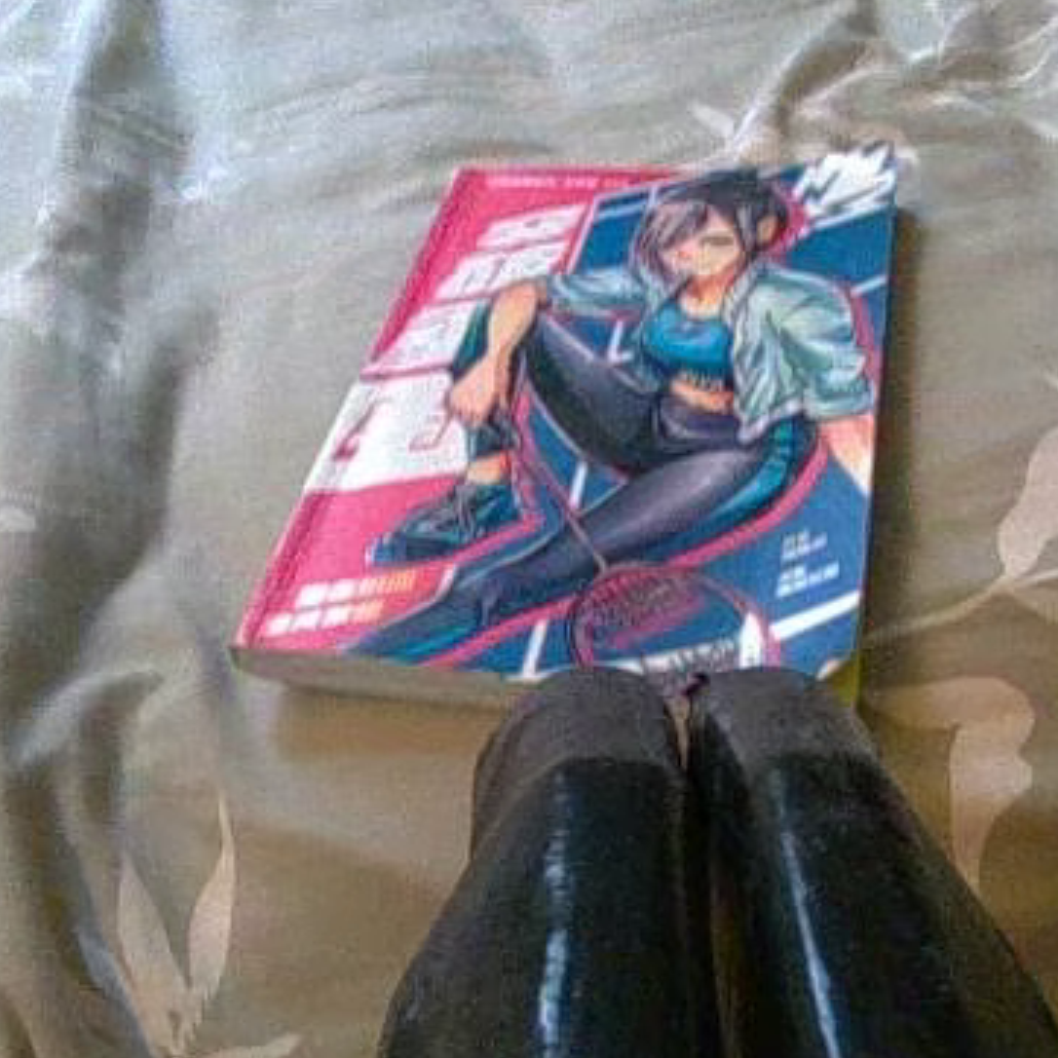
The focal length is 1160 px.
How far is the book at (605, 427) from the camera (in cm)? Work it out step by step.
True size ~ 13.6 cm
Edges: (326, 442), (875, 413)
Size in the image = sqrt((875 - 326)**2 + (442 - 413)**2) = 550 px
Depth = focal length * true size / size in the image = 1160 * 13.6 / 550 = 28.7 cm
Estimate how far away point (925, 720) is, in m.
0.25
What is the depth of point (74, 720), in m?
0.26
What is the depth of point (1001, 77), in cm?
37.7
